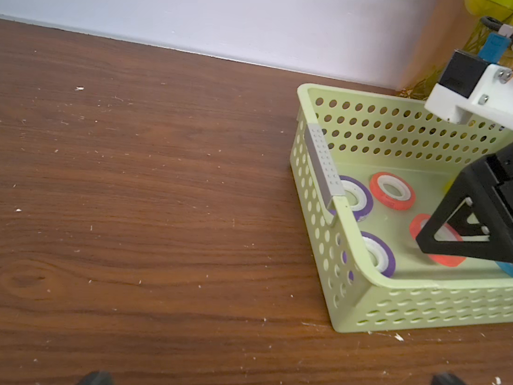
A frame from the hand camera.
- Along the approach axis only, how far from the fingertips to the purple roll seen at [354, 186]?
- 25.1 centimeters.
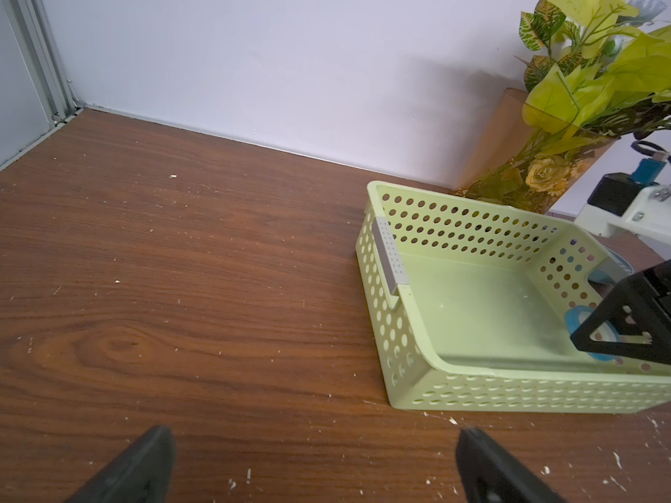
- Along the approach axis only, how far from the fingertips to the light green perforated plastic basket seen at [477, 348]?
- 16.6 centimeters.
